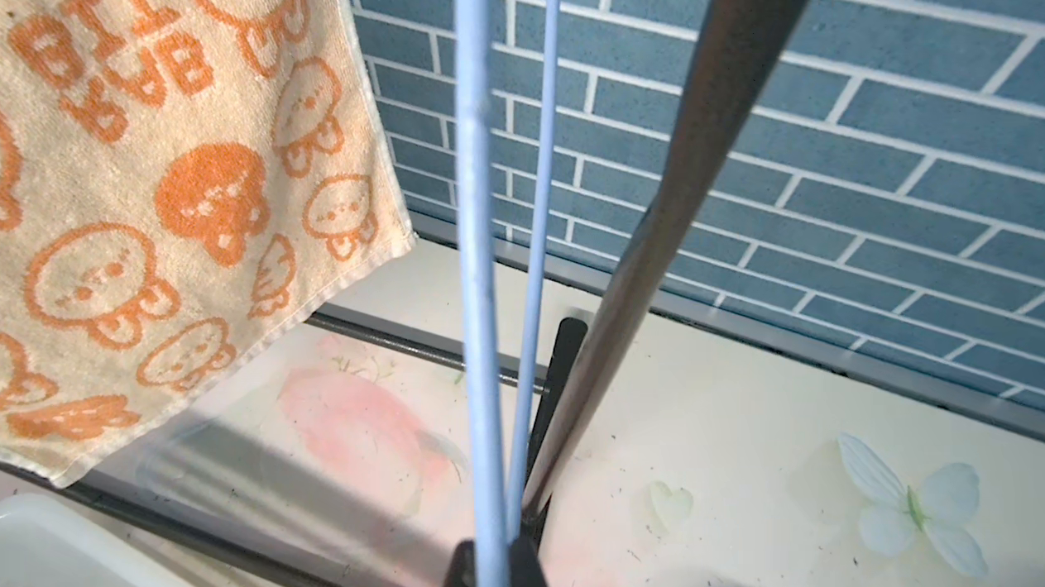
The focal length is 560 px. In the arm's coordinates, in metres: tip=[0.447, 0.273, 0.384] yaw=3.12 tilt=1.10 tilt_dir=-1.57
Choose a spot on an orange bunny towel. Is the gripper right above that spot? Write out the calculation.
Orange bunny towel: at (13, 214)
Going straight down, the gripper lands at: (486, 562)
Gap right in the image ≈ -0.174 m
Gap up in the image ≈ 0.110 m
Image right, in the arm's axes = (cos(yaw), sin(yaw)) = (cos(3.12), sin(3.12)) = (-1.000, 0.022)
Image up, in the arm's axes = (-sin(yaw), cos(yaw)) = (-0.022, -1.000)
Move = gap right × image right + gap up × image up = -0.174 × (-1.000, 0.022) + 0.110 × (-0.022, -1.000) = (0.172, -0.114) m
New position = tip + move = (0.447, 0.273) + (0.172, -0.114) = (0.619, 0.159) m
Length of the move = √(0.172² + (-0.114)²) = 0.206 m
Lined up (within 0.02 m)? 0.206 ≥ 0.02, so no
